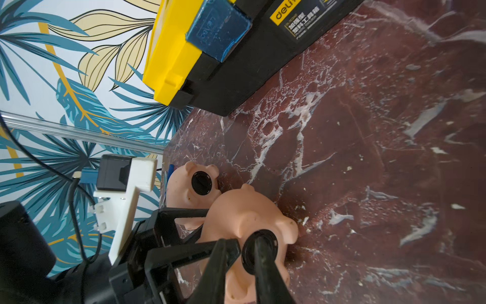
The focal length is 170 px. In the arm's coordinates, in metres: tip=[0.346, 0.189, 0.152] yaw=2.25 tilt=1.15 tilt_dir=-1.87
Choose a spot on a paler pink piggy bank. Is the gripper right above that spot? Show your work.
Paler pink piggy bank: pixel (243, 214)
Where the gripper would land: (345, 238)
Error right in the image ≈ -0.056 m
Error up in the image ≈ 0.020 m
Image right, in the arm's axes = (cos(yaw), sin(yaw)) = (cos(2.25), sin(2.25)) = (-0.628, 0.778)
Image up, in the arm's axes = (-sin(yaw), cos(yaw)) = (-0.778, -0.628)
Move = error right × image right + error up × image up = -0.056 × (-0.628, 0.778) + 0.020 × (-0.778, -0.628) = (0.020, -0.056) m
Goal = tip + move = (0.346, 0.189) + (0.020, -0.056) = (0.366, 0.133) m
Length of the move = √(0.020² + (-0.056)²) = 0.059 m
Lined up (within 0.02 m)? 0.059 ≥ 0.02, so no
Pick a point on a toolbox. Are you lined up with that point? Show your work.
Toolbox: pixel (221, 44)
Where the gripper would land: (345, 238)
Error right in the image ≈ -0.055 m
Error up in the image ≈ 0.211 m
Image right, in the arm's axes = (cos(yaw), sin(yaw)) = (cos(2.25), sin(2.25)) = (-0.628, 0.778)
Image up, in the arm's axes = (-sin(yaw), cos(yaw)) = (-0.778, -0.628)
Move = error right × image right + error up × image up = -0.055 × (-0.628, 0.778) + 0.211 × (-0.778, -0.628) = (-0.130, -0.175) m
Goal = tip + move = (0.346, 0.189) + (-0.130, -0.175) = (0.216, 0.014) m
Length of the move = √((-0.130)² + (-0.175)²) = 0.218 m
Lined up (within 0.02 m)? 0.218 ≥ 0.02, so no
